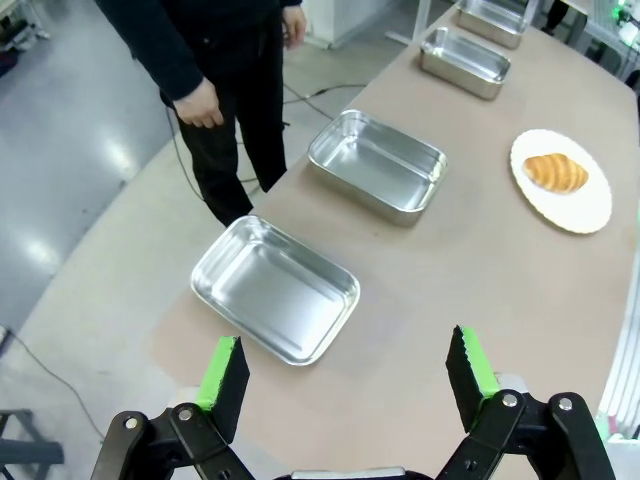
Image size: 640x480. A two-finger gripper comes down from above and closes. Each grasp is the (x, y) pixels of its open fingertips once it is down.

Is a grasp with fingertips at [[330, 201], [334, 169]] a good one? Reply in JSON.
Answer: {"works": false, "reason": "off_balance"}

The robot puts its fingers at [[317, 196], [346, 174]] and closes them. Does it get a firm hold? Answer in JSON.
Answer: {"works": true}

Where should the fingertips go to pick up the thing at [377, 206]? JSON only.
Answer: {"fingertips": [[342, 210], [356, 179]]}

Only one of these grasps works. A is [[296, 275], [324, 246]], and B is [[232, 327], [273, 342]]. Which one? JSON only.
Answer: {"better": "A", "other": "too_narrow"}

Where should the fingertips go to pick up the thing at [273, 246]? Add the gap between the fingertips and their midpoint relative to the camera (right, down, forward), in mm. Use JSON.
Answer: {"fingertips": [[282, 265], [333, 252]], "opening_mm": 69, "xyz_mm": [-16, 17, 465]}

